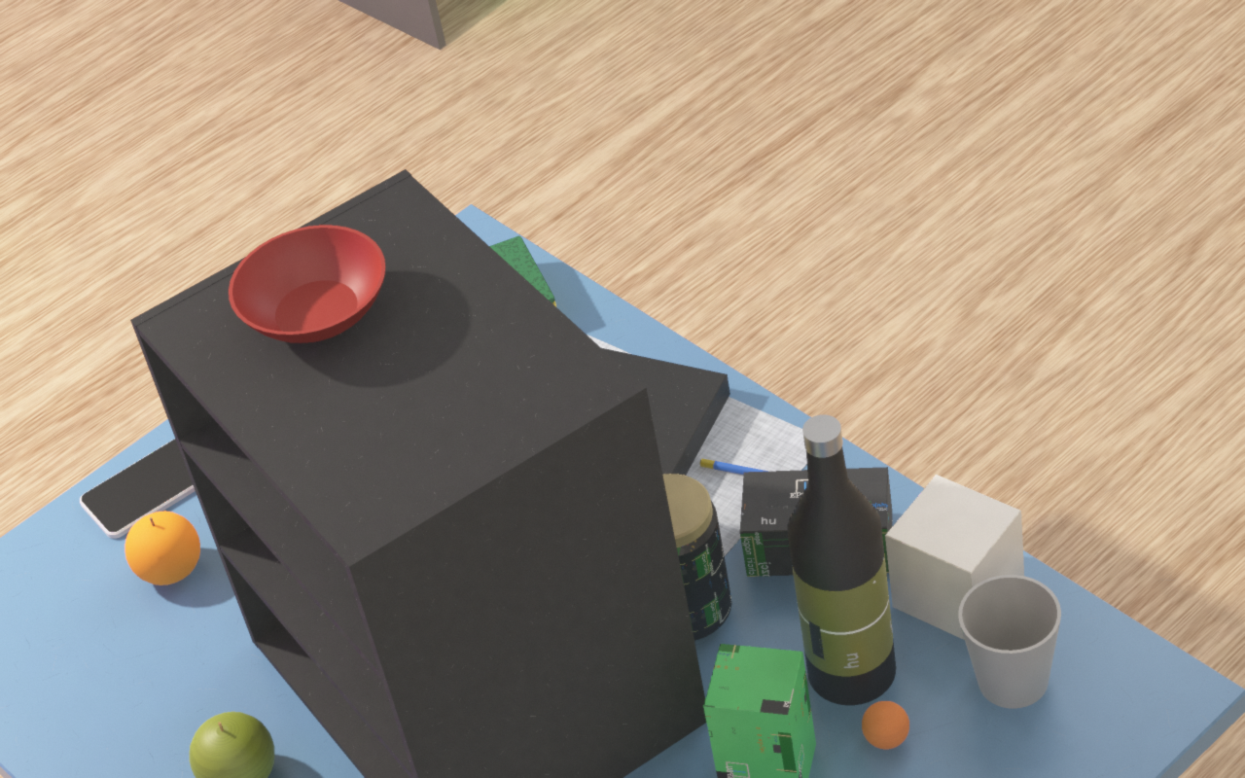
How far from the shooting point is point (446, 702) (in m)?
1.98

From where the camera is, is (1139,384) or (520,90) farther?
(520,90)

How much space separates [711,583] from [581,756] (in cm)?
20.1

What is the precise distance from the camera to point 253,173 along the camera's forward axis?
3796mm

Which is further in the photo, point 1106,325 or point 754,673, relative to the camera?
point 1106,325

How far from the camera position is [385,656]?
1909 millimetres

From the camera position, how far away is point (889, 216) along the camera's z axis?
11.598ft

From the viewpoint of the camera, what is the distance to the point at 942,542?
2.18 metres

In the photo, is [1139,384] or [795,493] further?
[1139,384]

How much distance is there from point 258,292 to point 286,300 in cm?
2.3

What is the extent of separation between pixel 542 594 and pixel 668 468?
1.381ft

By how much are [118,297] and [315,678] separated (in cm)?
148.0

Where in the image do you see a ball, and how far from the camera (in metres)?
[885,724], 2.129 metres

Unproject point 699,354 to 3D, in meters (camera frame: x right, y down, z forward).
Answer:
(0.075, -0.034, 2.519)

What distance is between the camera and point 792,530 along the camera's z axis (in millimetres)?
2081

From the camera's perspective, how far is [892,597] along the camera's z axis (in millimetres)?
2252

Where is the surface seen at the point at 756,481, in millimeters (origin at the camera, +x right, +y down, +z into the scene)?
(119, 83, 2305)

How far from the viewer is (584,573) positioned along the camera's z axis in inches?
78.49
